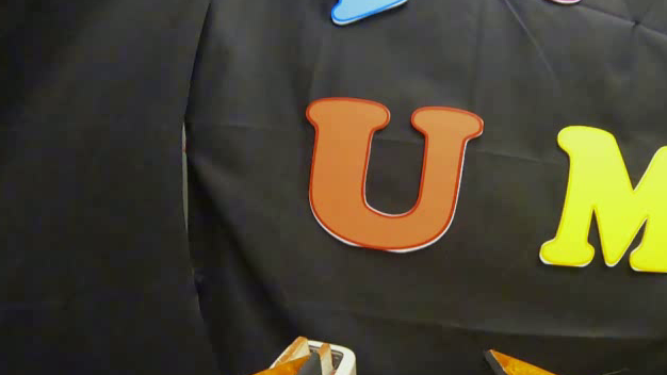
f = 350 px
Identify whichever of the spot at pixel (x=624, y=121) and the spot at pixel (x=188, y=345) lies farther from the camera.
My answer is the spot at pixel (x=188, y=345).

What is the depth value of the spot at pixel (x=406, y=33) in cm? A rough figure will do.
55 cm from the camera.

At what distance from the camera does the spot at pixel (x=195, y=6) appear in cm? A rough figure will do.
The spot at pixel (x=195, y=6) sits about 55 cm away.

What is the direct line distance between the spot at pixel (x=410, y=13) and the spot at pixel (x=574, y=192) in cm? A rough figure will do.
It comes to 47 cm.

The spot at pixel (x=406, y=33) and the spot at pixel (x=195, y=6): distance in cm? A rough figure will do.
Approximately 42 cm.

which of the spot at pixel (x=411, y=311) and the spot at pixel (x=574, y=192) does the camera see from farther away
Farther: the spot at pixel (x=411, y=311)

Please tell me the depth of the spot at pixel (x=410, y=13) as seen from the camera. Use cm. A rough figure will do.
The camera is 55 cm from the spot at pixel (x=410, y=13).

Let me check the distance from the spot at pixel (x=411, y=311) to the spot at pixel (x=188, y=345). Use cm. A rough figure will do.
Around 48 cm.

